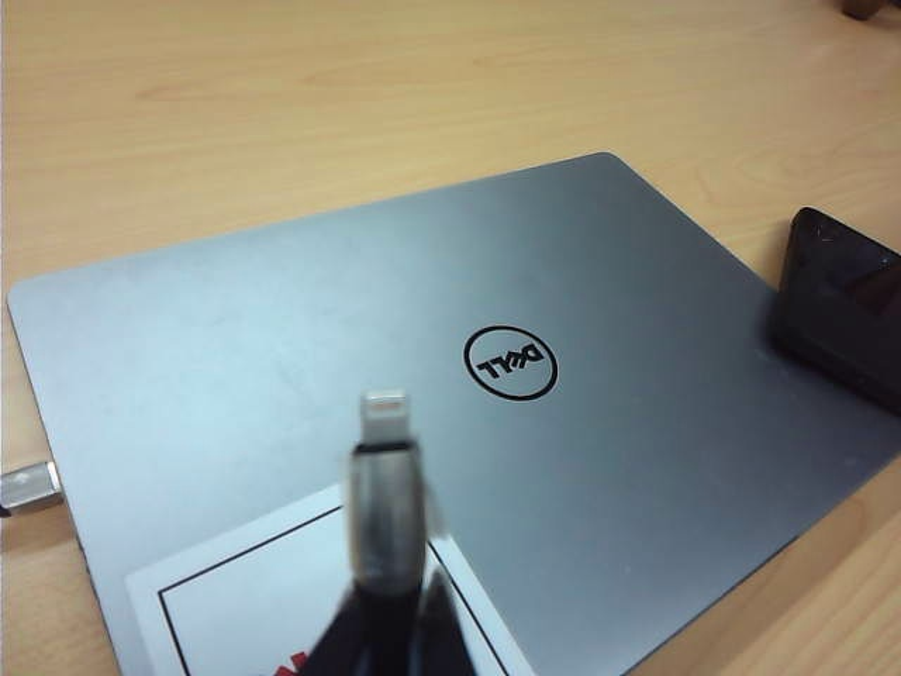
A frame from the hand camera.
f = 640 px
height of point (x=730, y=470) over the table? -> 0.8 inches
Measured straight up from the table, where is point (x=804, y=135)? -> 0.0 inches
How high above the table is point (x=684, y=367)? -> 0.8 inches
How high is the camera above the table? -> 8.6 inches
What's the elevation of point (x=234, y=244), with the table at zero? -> 0.9 inches
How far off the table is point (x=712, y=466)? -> 0.8 inches
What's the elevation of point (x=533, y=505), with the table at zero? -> 0.8 inches
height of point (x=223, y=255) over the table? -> 0.9 inches
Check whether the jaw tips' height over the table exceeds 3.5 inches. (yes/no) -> yes
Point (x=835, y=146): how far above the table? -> 0.0 inches
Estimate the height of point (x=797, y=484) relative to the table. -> 0.8 inches
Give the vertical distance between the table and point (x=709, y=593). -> 0.8 inches
